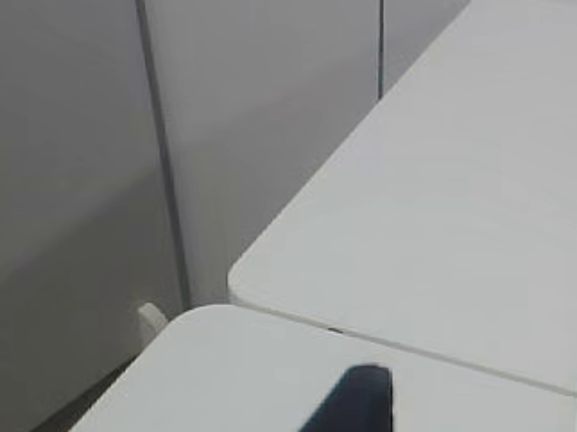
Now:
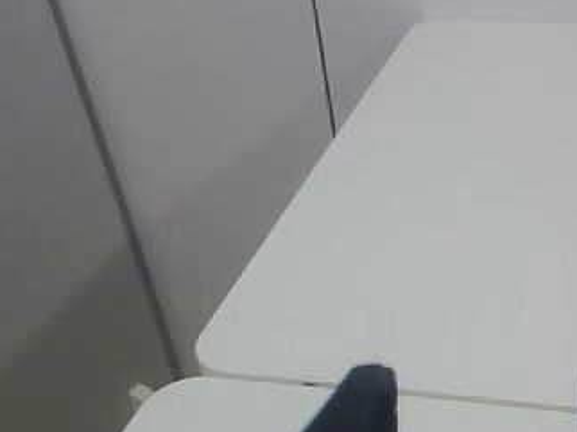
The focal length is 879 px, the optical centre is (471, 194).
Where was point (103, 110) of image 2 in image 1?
[155, 29]
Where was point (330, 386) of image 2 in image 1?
[355, 336]
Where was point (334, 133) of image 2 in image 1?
[379, 89]
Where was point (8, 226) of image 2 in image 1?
[47, 128]
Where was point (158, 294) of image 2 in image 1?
[179, 220]
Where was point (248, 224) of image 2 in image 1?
[279, 166]
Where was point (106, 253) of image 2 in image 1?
[136, 171]
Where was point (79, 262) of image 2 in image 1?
[109, 175]
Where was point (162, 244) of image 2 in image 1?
[191, 171]
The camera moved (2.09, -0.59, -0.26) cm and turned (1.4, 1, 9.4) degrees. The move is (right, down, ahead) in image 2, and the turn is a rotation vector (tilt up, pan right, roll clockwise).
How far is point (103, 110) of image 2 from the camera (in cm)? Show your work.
Same point in image 1: (155, 29)
Lens distortion: small
Without the rotation = (155, 29) rotated by (-1.4, -1, -9.4) degrees = (118, 105)
Disparity in x = 118 - 103 = 15 px
Pixels from centre = 118 - 471 = -353 px
Depth = (focal length * move right - pixels from centre * move ahead) / disparity = (879 * 2.09 - (-353) * (-0.26)) / 15 = (1837.11 - 91.78) / 15 = 1745.33 / 15 = 116.4 cm
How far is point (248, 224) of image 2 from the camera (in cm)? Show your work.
Same point in image 1: (279, 166)
Lens distortion: small
Without the rotation = (279, 166) rotated by (-1.4, -1, -9.4) degrees = (263, 220)
Disparity in x = 263 - 248 = 15 px
Pixels from centre = 263 - 471 = -208 px
Depth = (focal length * move right - pixels from centre * move ahead) / disparity = (879 * 2.09 - (-208) * (-0.26)) / 15 = (1837.11 - 54.08) / 15 = 1783.03 / 15 = 118.9 cm
